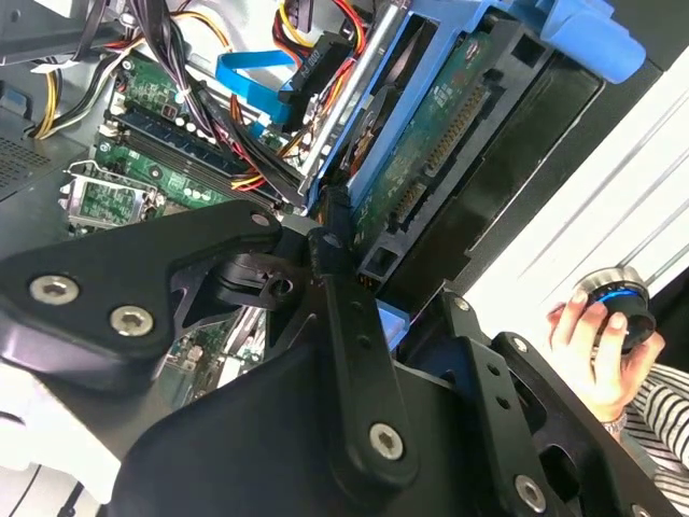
1. By how much does the camera's distance to the point at (41,67) exceed its distance to the point at (375,161)? I need it in centimetres. Number only.
10.1
2. How far is the point at (202,149) from me, looking through this camera? I need it in centimetres. Number only.
33.3
3. Can you estimate how far the point at (41,67) is from the point at (375,161)? I need it in centimetres. Number only.
22.1
4. Measure the point at (588,292) to the point at (202,149), straight line. I need it in centimetres. Number only.
38.4
5. The point at (588,292) closer than 70 centimeters to the lens? Reply YES or NO.
YES
6. From this vantage point, how far off is the point at (539,214)? I need it in centimetres. Number only.
39.7
7. Has the point at (416,386) got more than 10 centimeters of space between it and the camera? Reply YES or NO.
NO
